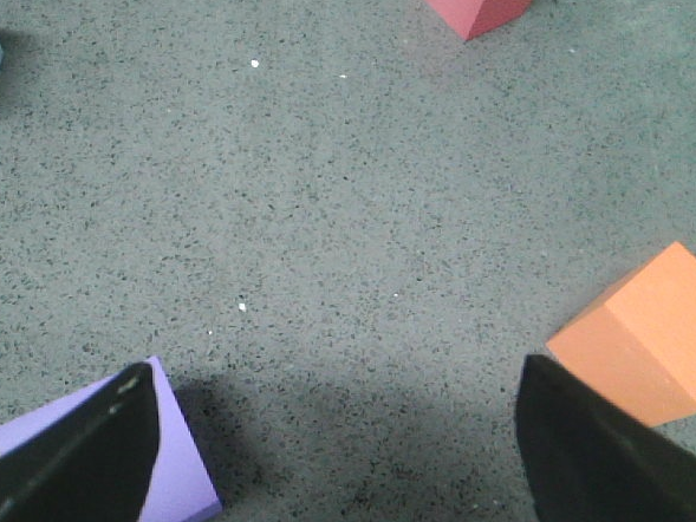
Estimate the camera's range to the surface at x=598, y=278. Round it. It's about 35 cm away.
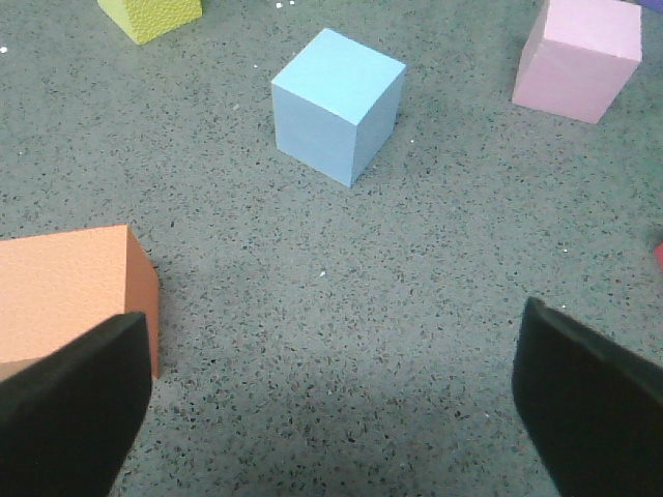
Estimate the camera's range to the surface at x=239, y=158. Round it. It's about 34 cm away.
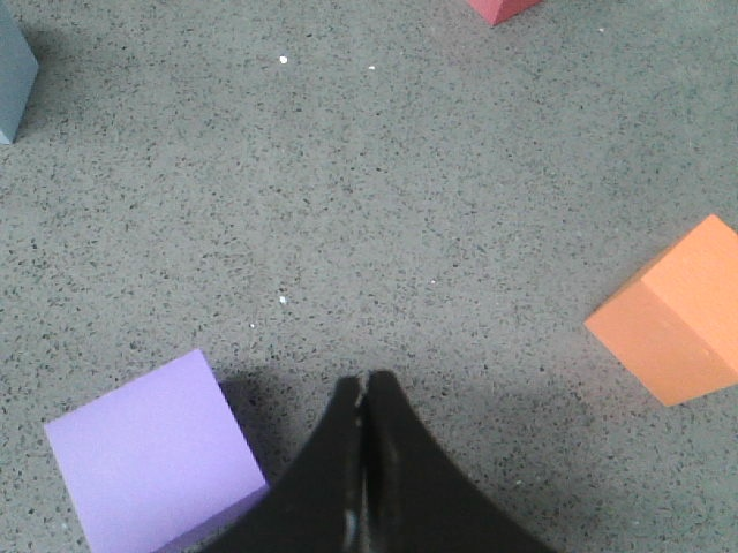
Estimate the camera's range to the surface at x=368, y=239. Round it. It's about 32 cm away.
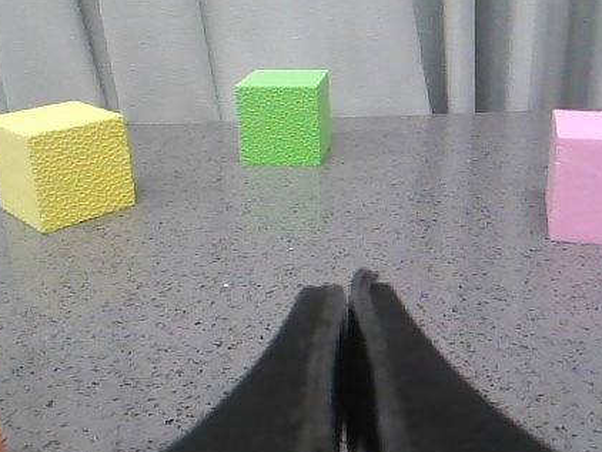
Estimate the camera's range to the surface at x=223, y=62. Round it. It's about 63 cm away.
